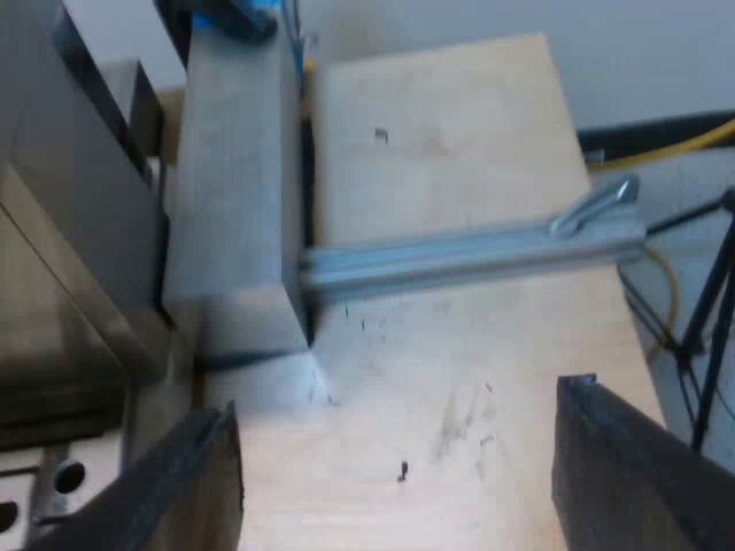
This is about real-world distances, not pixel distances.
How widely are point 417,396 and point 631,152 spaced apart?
124.5 cm

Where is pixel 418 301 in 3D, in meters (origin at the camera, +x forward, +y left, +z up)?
(0.504, -0.029, -0.010)

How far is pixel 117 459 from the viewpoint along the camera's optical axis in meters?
0.399

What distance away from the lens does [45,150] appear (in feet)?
1.095

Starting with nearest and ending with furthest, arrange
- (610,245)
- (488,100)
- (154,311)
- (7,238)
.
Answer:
(7,238)
(154,311)
(610,245)
(488,100)

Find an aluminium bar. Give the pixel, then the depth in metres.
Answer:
(471, 258), 0.491 metres

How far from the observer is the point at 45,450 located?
40.7 cm

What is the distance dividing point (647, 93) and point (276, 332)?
118.3cm

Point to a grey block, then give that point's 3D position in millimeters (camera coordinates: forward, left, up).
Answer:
[236,195], at (479, 97, 63)

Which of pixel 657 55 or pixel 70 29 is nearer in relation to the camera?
pixel 70 29

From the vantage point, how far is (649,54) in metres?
1.326

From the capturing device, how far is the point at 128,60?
0.600 m

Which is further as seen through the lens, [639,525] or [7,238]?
[7,238]

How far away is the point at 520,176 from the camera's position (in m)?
0.559

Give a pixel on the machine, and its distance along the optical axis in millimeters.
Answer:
(59, 299), 371 millimeters

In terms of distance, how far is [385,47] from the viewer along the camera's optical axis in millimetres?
1252

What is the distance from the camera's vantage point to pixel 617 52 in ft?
4.313

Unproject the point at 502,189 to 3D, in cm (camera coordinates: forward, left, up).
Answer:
(55.4, -9.8, 7.7)

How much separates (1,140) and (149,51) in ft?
3.185

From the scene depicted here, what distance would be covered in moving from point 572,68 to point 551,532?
3.660ft
